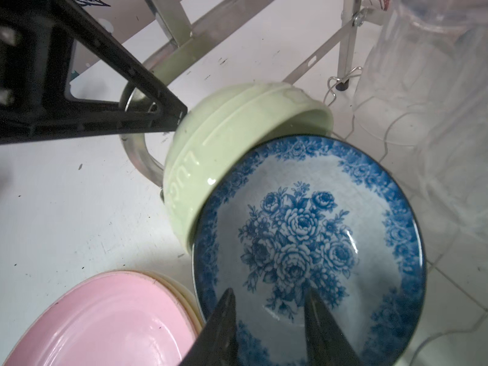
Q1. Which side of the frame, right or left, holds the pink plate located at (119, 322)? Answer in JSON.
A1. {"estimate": "left"}

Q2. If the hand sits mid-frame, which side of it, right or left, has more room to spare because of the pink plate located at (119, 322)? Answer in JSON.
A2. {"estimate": "right"}

